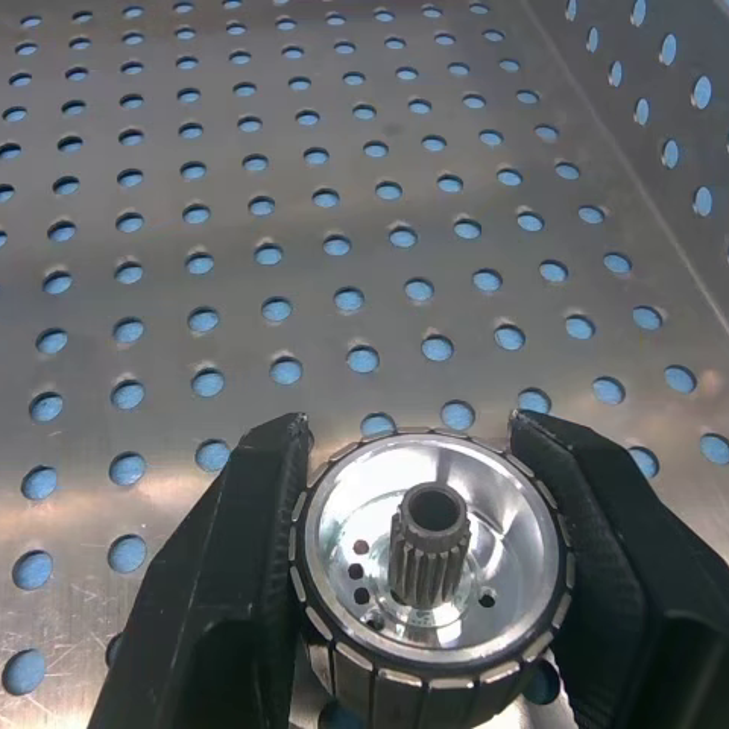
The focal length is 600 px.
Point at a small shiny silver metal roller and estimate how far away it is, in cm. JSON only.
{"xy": [432, 576], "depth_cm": 7.0}
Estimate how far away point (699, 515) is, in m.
0.118
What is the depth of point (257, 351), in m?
0.137
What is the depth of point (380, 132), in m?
0.175
